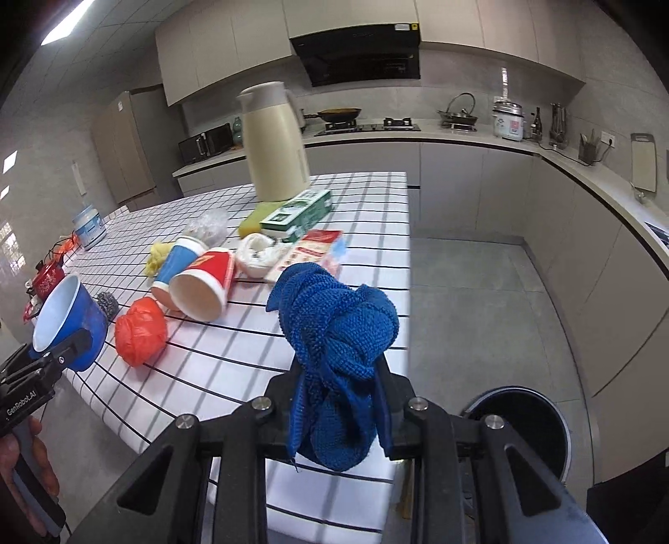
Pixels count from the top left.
> How far away does pixel (498, 283) sit from the point where this was shot? Use meters. Just the number.
1.4
> I'd like the distance from the camera to the knotted blue cloth at (334, 335). Use meters. Just the number.
0.1
> Which one is closer up, pixel (376, 92) or the black bin at (527, 423)?
black bin at (527, 423)
> Pixel (443, 373) closer than pixel (414, 101)? (Y/N)
Y.
> In terms of distance to the camera, which is greater: pixel (146, 337) or pixel (228, 184)?
pixel (228, 184)
> Please compute the straight-line distance between pixel (415, 192) and the black bin at (527, 423). Use meters. Just the number.
1.6
> how far between the knotted blue cloth at (334, 335) and pixel (146, 337)
Use meters. Just the number.
0.2
> How far from pixel (498, 283) is pixel (376, 92)? Use meters. Just the number.
1.7
